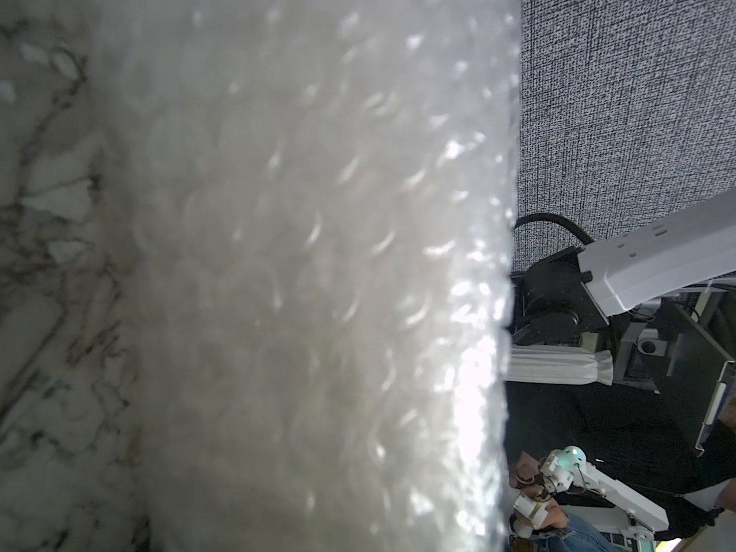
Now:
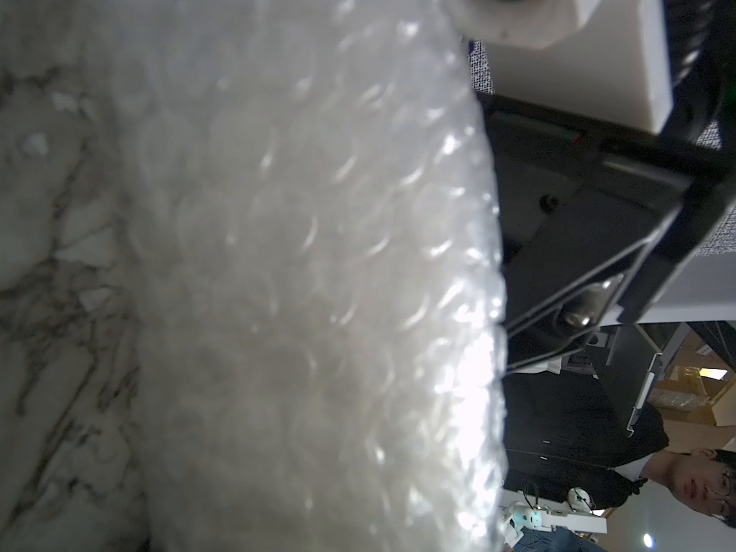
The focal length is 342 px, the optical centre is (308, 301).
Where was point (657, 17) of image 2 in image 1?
out of view
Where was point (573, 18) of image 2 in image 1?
out of view
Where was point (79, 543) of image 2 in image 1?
[44, 497]
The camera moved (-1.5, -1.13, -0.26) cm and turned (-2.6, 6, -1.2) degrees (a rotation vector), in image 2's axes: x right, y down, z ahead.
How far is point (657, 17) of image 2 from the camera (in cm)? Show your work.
In image 1: out of view, so can't triangulate
Estimated depth: about 7.4 cm
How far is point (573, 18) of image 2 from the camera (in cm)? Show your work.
In image 1: out of view, so can't triangulate
Estimated depth: about 6.5 cm
